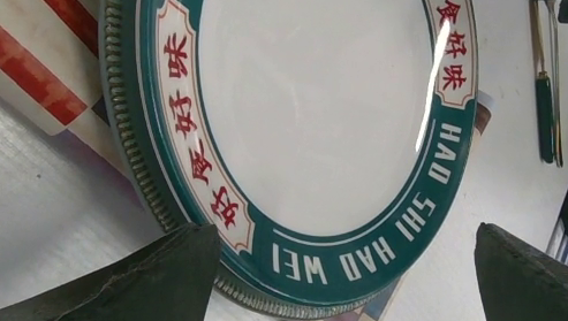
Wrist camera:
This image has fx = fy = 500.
farther item, pixel 307,122 vs pixel 459,177: Pixel 459,177.
closer to camera (pixel 457,36 vs pixel 322,176): Pixel 322,176.
depth of pixel 274,63: 203 millimetres.
nearer the camera, pixel 552,185 or pixel 426,106: Pixel 426,106.
d(pixel 322,176, pixel 459,177): 93 millimetres.
